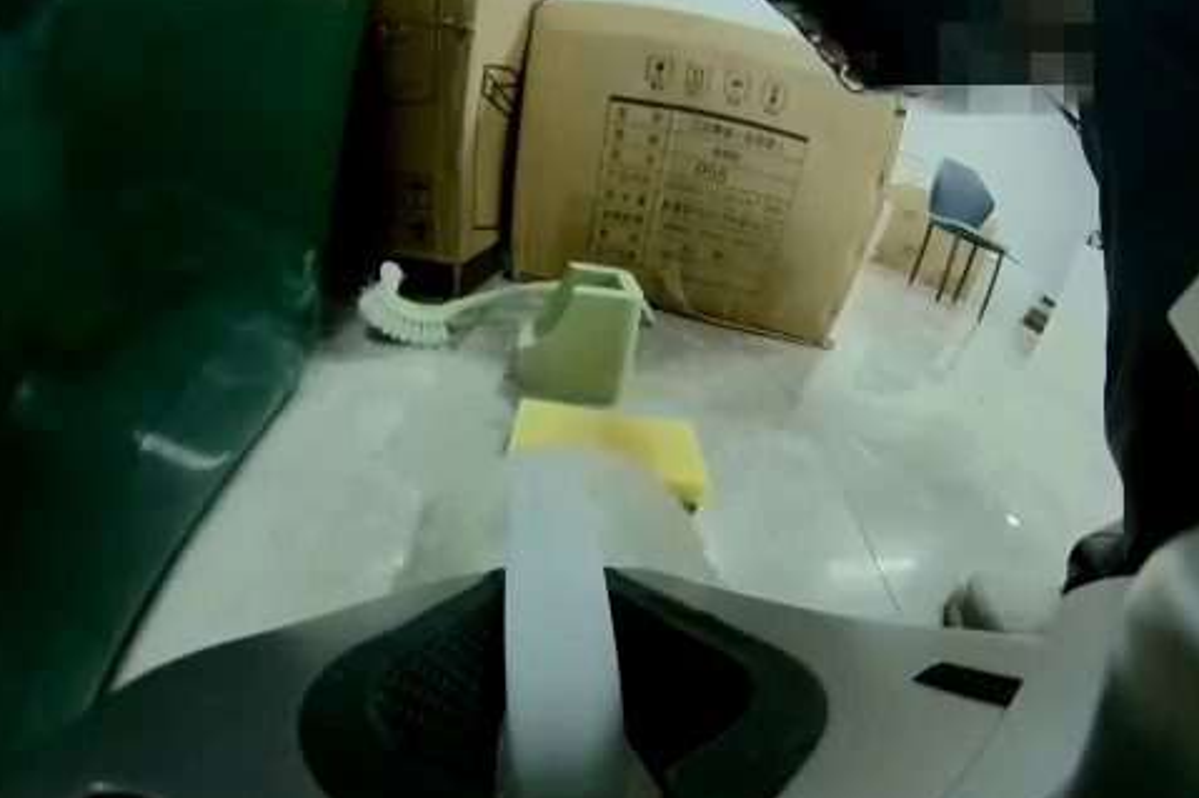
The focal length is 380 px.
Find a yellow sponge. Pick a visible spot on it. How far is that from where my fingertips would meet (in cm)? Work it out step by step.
Where the fingertips would meet: pixel (572, 565), depth ≈ 11.0 cm
Yellow sponge: pixel (662, 446), depth ≈ 27.8 cm
Forward = object depth - fingertip depth = 27.8 - 11.0 = 16.8 cm
Right of the fingertips ≈ 8.0 cm
Down from the fingertips ≈ -1.2 cm
Distance = √(forward² + right² + down²) = √(16.8² + 8.0² + (-1.2)²) = 18.6 cm
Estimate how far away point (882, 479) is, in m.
0.31
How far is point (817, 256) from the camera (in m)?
0.48
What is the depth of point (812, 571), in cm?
22.7
